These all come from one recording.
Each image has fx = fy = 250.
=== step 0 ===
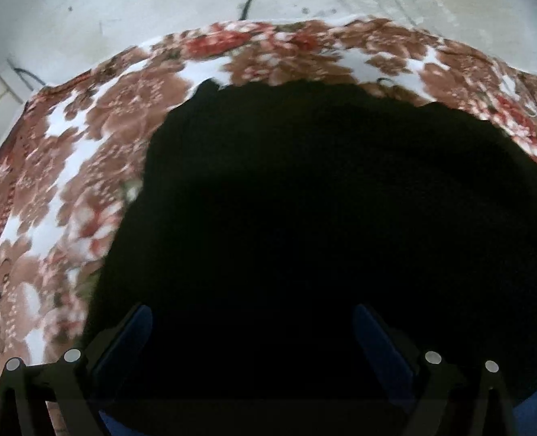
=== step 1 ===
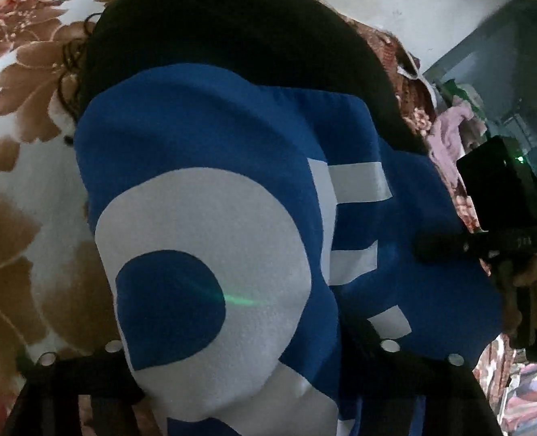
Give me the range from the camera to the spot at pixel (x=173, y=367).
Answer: 58 millimetres.
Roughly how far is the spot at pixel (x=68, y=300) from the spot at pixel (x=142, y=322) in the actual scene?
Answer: 69 millimetres.
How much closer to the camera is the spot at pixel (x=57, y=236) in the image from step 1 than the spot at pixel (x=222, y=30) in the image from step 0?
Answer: 317 millimetres.
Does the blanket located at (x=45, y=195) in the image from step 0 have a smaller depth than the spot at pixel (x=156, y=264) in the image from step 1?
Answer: No.
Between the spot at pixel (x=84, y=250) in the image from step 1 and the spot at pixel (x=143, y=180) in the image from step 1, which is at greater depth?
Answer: The spot at pixel (x=84, y=250) in the image from step 1.
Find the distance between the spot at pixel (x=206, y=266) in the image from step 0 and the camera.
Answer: 121 millimetres.
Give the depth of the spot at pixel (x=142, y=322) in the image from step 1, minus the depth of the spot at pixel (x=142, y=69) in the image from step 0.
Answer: -321 millimetres.
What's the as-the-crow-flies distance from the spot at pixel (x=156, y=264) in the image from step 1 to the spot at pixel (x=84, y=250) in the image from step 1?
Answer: 77 millimetres.
